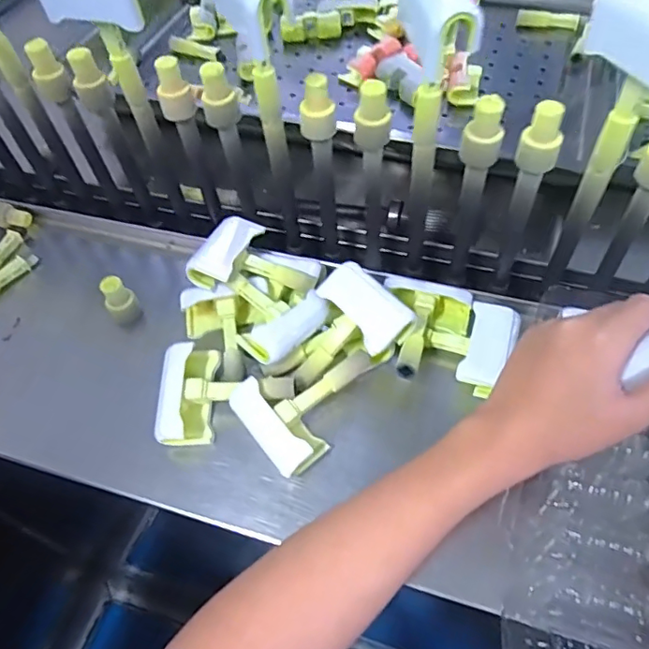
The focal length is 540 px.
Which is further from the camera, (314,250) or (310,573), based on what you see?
(314,250)

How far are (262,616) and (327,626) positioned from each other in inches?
1.45

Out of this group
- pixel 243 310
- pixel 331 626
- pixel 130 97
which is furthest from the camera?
pixel 243 310

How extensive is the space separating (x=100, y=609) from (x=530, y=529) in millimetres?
1045

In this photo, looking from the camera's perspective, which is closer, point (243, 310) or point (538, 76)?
point (243, 310)

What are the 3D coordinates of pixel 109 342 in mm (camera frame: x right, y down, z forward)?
(-217, 17, 547)

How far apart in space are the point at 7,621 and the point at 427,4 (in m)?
1.18

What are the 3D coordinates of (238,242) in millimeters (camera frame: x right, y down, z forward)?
(-77, -74, 479)

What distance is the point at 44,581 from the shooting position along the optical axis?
103.3 centimetres

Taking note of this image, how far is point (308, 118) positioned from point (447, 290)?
0.18m

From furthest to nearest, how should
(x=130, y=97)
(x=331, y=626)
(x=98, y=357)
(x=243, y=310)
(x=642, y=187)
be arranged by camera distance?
(x=98, y=357) → (x=243, y=310) → (x=130, y=97) → (x=642, y=187) → (x=331, y=626)

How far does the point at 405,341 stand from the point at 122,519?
935mm

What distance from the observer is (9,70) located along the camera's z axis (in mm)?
438

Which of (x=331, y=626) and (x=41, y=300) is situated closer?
(x=331, y=626)

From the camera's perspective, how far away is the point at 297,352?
17.09 inches

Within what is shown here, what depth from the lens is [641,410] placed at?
31.6 centimetres

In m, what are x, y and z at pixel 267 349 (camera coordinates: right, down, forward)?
(-0.044, 0.019, 0.414)

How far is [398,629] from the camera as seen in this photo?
3.408 ft

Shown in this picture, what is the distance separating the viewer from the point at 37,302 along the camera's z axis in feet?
1.70

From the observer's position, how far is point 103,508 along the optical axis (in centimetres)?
109.0

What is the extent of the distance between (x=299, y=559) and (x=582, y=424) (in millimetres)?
186

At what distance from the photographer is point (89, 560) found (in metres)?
1.09

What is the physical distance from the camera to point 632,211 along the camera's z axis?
1.214 ft
